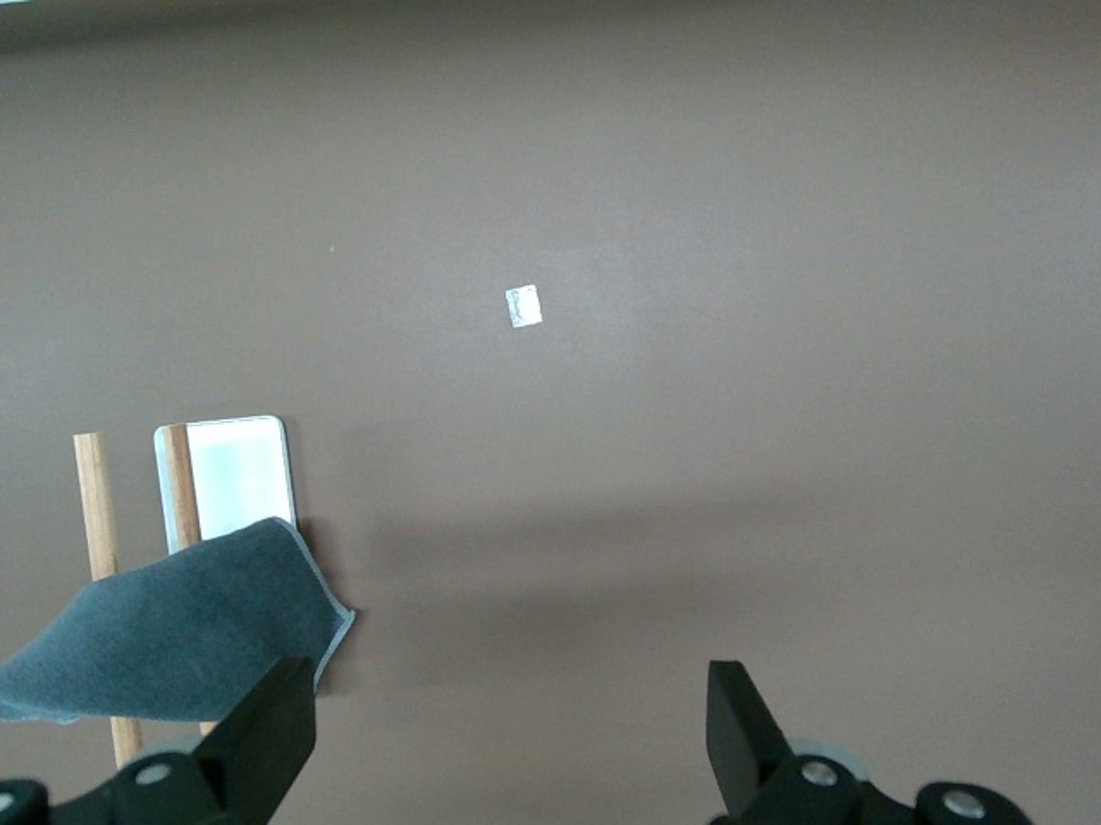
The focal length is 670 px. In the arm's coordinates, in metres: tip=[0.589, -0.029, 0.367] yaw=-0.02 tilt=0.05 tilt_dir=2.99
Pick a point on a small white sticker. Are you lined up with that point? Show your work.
Small white sticker: pixel (525, 306)
Going straight down, the gripper lands at: (567, 460)
Gap right in the image ≈ -0.031 m
Gap up in the image ≈ 0.122 m
Image right, in the arm's axes = (cos(yaw), sin(yaw)) = (cos(-0.02), sin(-0.02)) = (1.000, -0.020)
Image up, in the arm's axes = (-sin(yaw), cos(yaw)) = (0.020, 1.000)
Move = gap right × image right + gap up × image up = -0.031 × (1.000, -0.020) + 0.122 × (0.020, 1.000) = (-0.029, 0.123) m
Target = tip + move = (0.589, -0.029) + (-0.029, 0.123) = (0.560, 0.094) m
Length of the move = √((-0.029)² + 0.123²) = 0.126 m
Lined up (within 0.02 m)? 0.126 ≥ 0.02, so no
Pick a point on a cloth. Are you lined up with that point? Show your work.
Cloth: pixel (172, 638)
Going straight down, the gripper lands at: (567, 460)
Gap right in the image ≈ -0.248 m
Gap up in the image ≈ -0.094 m
Image right, in the arm's axes = (cos(yaw), sin(yaw)) = (cos(-0.02), sin(-0.02)) = (1.000, -0.020)
Image up, in the arm's axes = (-sin(yaw), cos(yaw)) = (0.020, 1.000)
Move = gap right × image right + gap up × image up = -0.248 × (1.000, -0.020) + (-0.094) × (0.020, 1.000) = (-0.250, -0.089) m
Target = tip + move = (0.589, -0.029) + (-0.250, -0.089) = (0.339, -0.118) m
Length of the move = √((-0.250)² + (-0.089)²) = 0.265 m
Lined up (within 0.02 m)? 0.265 ≥ 0.02, so no
